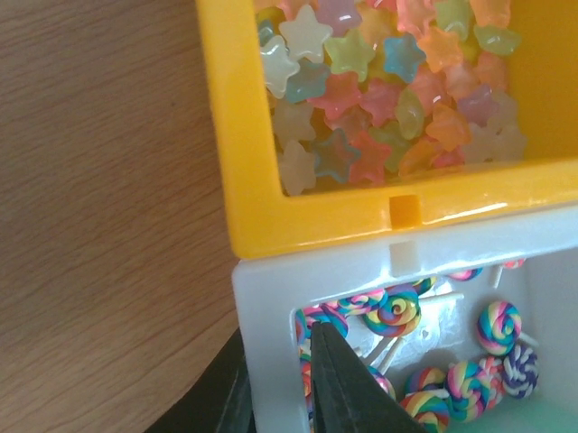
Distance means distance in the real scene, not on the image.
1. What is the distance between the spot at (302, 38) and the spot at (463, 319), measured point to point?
Around 0.15 meters, point to point.
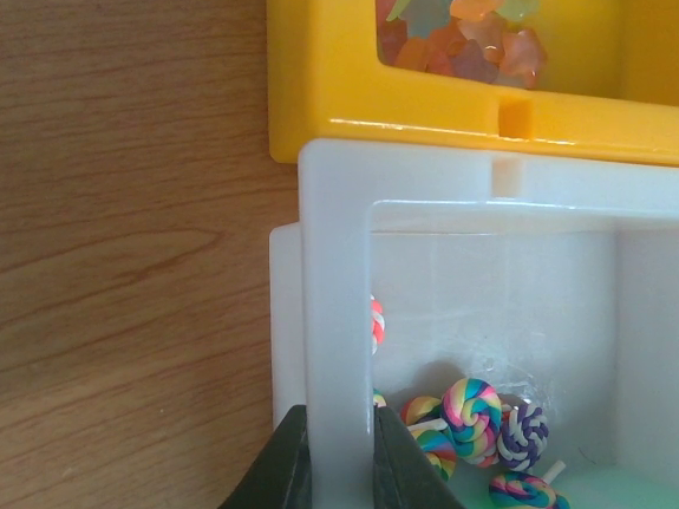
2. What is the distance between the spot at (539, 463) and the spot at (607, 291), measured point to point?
Around 0.08 meters, point to point.
